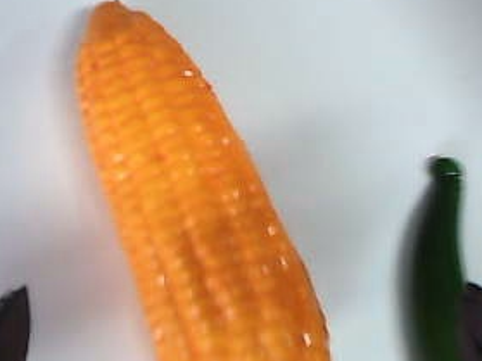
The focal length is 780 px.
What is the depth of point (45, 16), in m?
0.273
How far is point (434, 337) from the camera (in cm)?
27.4
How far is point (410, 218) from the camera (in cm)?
29.0
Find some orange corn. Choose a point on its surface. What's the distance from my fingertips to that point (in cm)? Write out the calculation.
Where the fingertips would meet: at (245, 313), depth ≈ 13.3 cm
Orange corn: at (235, 318), depth ≈ 19.7 cm
Ahead = object depth − fingertip depth = 19.7 − 13.3 = 6.4 cm
Right of the fingertips ≈ -0.3 cm
Down from the fingertips ≈ 1.4 cm
Distance = √(ahead² + right² + down²) = √(6.4² + (-0.3)² + 1.4²) = 6.6 cm
